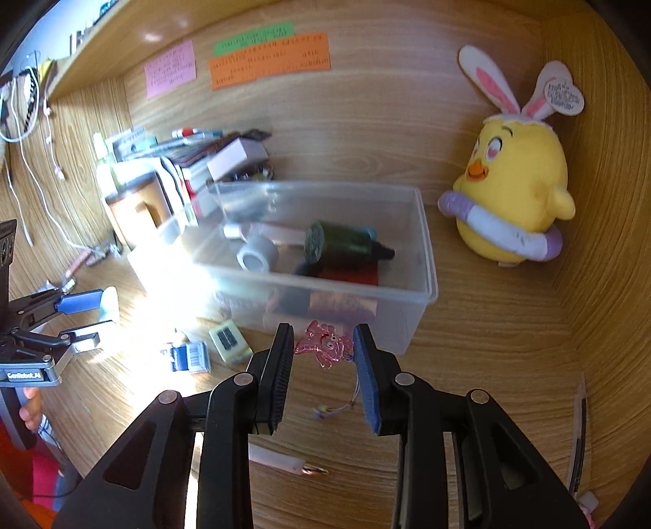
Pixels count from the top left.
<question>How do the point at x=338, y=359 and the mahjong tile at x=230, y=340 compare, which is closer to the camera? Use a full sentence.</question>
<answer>Of the point at x=338, y=359 and the mahjong tile at x=230, y=340, the lower depth value goes to the point at x=338, y=359.</answer>
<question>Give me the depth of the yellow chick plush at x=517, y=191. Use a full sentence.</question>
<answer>The yellow chick plush at x=517, y=191 lies at roughly 17.6 cm from the camera.</answer>
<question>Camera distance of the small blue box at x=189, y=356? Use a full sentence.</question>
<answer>In this image, the depth of the small blue box at x=189, y=356 is roughly 18.4 cm.</answer>
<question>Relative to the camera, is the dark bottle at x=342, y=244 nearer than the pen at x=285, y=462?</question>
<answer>nope</answer>
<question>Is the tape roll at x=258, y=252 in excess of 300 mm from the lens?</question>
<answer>nope</answer>
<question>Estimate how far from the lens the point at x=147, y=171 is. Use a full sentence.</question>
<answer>The distance from the camera to the point at x=147, y=171 is 29.4 cm.</answer>
